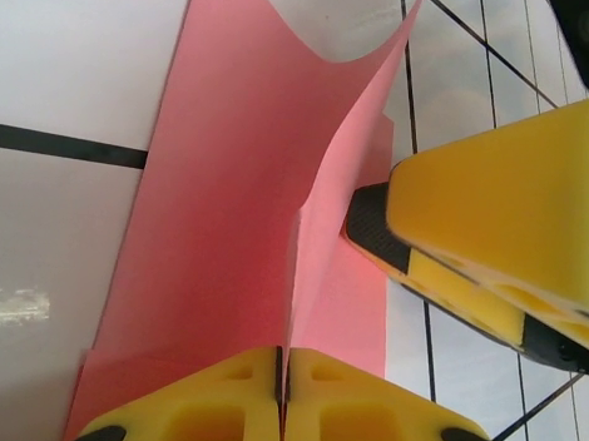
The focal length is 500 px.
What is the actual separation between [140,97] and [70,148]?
0.020 meters

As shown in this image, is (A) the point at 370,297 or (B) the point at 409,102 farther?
(B) the point at 409,102

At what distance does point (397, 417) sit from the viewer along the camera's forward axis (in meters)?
0.069

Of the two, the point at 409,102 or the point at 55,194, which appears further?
the point at 409,102

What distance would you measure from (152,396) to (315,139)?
92 millimetres

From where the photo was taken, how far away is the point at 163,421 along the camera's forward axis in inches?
2.63

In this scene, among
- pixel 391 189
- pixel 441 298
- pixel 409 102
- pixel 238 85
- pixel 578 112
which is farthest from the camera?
pixel 409 102

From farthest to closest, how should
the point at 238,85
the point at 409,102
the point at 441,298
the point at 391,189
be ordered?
the point at 409,102, the point at 441,298, the point at 238,85, the point at 391,189

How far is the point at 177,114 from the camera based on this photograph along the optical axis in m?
0.108

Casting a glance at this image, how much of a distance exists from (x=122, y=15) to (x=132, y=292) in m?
0.057

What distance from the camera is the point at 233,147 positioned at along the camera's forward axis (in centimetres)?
12.0

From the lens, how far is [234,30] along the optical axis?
12.4 cm

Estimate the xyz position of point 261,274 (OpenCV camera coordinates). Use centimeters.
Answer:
(-0.8, 1.3, 12.3)

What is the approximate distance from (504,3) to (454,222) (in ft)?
0.954

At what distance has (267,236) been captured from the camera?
0.126 meters

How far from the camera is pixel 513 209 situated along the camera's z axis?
84mm

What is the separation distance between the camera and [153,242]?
0.329 ft

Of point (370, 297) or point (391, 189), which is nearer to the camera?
point (391, 189)

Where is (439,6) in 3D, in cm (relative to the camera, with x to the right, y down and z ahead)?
(6.9, -10.1, 23.1)

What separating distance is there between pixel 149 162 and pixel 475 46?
0.224 meters

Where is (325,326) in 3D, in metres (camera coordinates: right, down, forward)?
(0.008, 0.029, 0.139)

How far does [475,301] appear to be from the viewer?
0.146 metres

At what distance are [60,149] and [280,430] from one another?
61 millimetres
